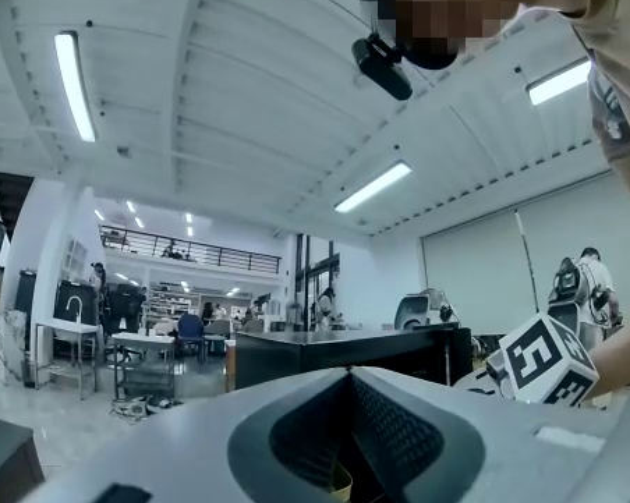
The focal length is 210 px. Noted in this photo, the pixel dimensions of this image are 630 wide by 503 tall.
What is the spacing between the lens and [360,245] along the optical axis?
4.468 meters

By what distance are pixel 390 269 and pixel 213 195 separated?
11.431 ft

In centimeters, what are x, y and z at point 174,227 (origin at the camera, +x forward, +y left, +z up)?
(457.6, 329.1, 57.1)

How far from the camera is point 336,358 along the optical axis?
26.9 centimetres

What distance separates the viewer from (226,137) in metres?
2.169

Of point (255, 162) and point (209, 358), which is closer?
point (255, 162)

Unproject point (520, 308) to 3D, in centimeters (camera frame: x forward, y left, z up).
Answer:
(205.1, -286.6, -79.5)

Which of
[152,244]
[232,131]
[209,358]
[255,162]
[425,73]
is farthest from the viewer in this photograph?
[152,244]

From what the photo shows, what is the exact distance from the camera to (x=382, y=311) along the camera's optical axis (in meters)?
4.023

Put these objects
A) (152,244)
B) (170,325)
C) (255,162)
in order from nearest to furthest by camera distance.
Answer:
(255,162)
(170,325)
(152,244)

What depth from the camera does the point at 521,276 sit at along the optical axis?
2110mm

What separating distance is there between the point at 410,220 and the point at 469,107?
244.9 cm

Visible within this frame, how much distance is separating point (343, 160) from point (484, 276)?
2733 mm

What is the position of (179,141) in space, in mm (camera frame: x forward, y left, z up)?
(2160, 1620, 1285)

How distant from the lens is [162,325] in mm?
2648

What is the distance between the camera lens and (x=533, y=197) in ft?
6.624

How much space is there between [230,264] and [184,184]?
2.289 meters

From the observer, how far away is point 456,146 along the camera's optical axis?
1.970m

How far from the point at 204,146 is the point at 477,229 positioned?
407.4 centimetres

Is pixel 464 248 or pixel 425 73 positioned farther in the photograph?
pixel 464 248

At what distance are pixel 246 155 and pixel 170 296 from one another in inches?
166.55

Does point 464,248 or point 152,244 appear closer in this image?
point 464,248

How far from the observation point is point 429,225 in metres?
3.378
